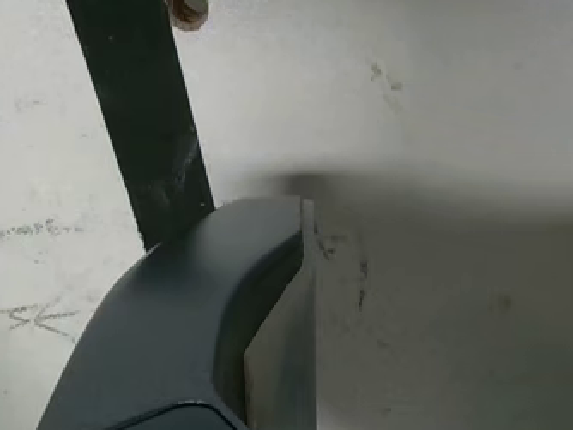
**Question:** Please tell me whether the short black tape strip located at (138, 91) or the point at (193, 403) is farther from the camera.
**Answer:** the short black tape strip located at (138, 91)

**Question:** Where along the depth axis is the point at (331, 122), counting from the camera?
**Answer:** 14.9 cm

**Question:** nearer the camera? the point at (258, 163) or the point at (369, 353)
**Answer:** the point at (258, 163)

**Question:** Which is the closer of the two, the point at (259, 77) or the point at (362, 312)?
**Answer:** the point at (259, 77)

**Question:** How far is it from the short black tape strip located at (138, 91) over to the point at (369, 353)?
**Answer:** 9.0 cm

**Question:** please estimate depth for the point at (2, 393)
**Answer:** 19.9 cm

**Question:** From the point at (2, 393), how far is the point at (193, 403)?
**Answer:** 15.1 cm

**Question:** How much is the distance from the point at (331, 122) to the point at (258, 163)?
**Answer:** 1.9 cm

